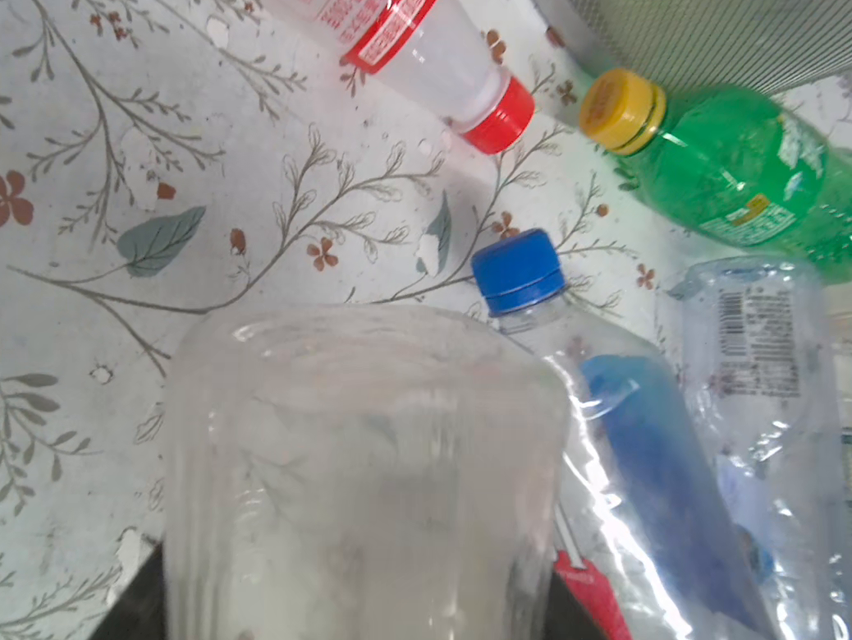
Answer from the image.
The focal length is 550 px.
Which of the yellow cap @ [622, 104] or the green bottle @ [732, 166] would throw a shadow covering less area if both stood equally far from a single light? the yellow cap
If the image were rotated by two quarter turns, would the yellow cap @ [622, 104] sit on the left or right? left
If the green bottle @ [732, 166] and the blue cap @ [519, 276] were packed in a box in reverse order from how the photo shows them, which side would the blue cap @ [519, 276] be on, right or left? right
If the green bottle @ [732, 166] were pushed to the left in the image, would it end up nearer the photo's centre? yes
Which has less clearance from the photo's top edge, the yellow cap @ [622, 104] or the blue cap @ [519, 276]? the yellow cap
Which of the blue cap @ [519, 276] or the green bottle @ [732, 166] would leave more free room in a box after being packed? the blue cap
